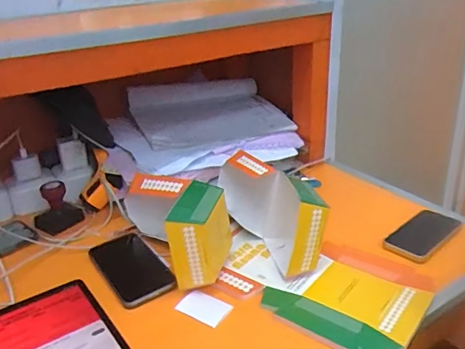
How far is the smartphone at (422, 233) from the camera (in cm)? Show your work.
Opposite edges: (383, 244), (461, 222)
True size across the view ≈ 12.2 cm
Size in pixels = √((461 − 383)² + (244 − 222)²) = 81 px
Focal length ≈ 460 px
Distance = focal length × true size ÷ size in pixels = 460 × 12.2 ÷ 81 = 69.3 cm
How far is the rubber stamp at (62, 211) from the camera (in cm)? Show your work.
Opposite edges: (42, 185), (66, 230)
True size across the view ≈ 8.4 cm
Size in pixels = √((66 − 42)² + (230 − 185)²) = 51 px
Distance = focal length × true size ÷ size in pixels = 460 × 8.4 ÷ 51 = 75.8 cm
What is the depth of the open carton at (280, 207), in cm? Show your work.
Opposite edges: (228, 158), (318, 263)
True size across the view ≈ 20.3 cm
Size in pixels = √((318 − 228)² + (263 − 158)²) = 138 px
Distance = focal length × true size ÷ size in pixels = 460 × 20.3 ÷ 138 = 67.7 cm
